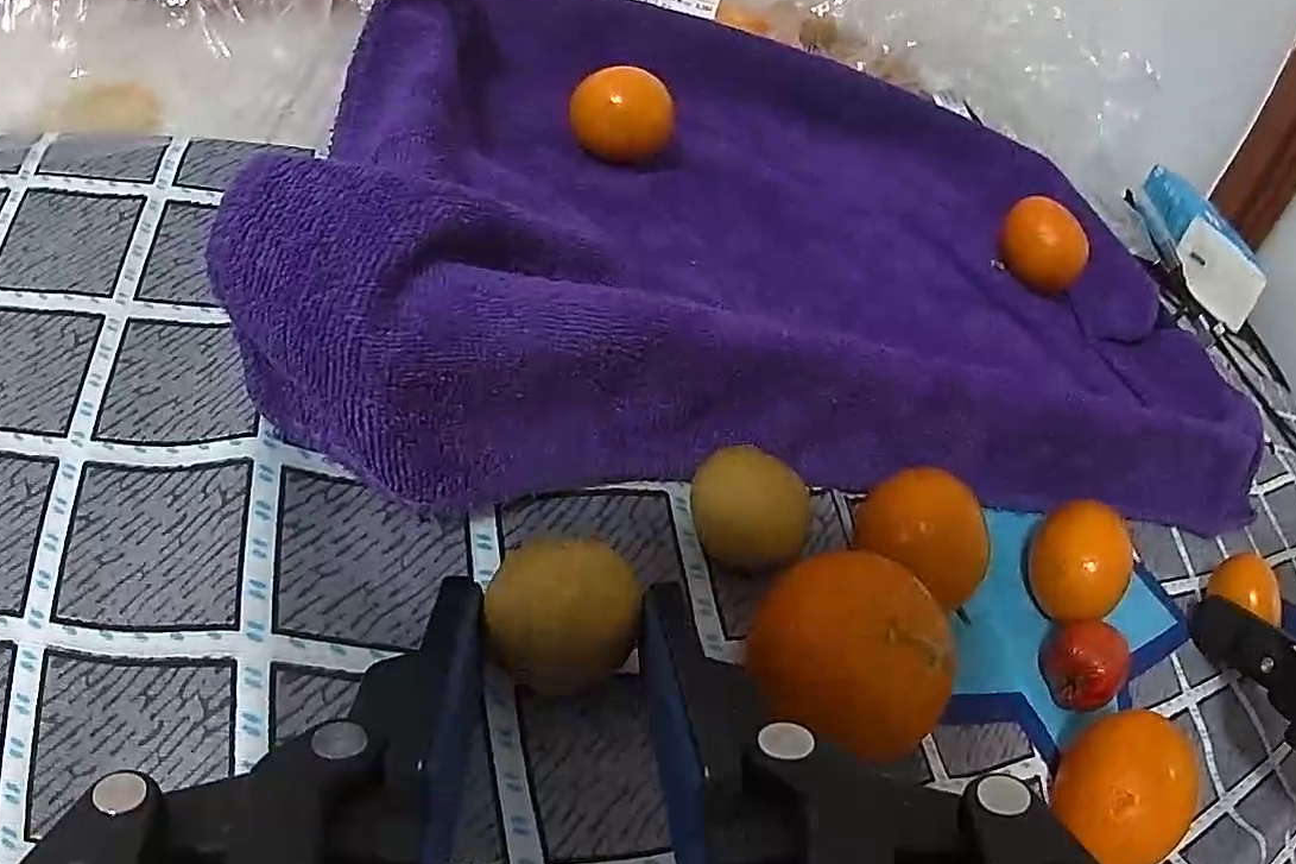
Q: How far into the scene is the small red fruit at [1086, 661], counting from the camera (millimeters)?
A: Approximately 132 millimeters
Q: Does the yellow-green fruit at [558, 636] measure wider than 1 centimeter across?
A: Yes
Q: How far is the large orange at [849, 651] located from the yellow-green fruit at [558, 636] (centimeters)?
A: Approximately 4.7 centimeters
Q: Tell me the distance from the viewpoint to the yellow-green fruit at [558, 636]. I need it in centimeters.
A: Approximately 10.7 centimeters
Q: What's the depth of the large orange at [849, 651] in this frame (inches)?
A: Approximately 4.2 inches
